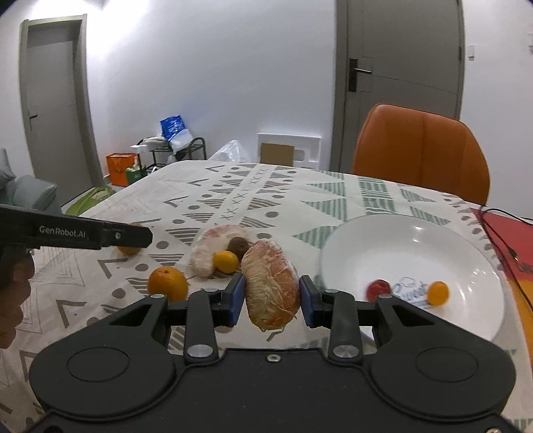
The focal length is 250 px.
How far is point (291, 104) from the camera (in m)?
1.60
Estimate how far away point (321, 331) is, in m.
0.20
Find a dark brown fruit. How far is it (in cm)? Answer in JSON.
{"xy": [238, 245], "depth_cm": 27.8}
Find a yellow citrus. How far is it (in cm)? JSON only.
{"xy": [226, 261], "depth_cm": 25.9}
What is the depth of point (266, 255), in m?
0.14
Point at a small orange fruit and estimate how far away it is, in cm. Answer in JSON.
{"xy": [437, 292], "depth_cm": 20.1}
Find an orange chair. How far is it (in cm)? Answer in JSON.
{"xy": [421, 150], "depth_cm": 66.5}
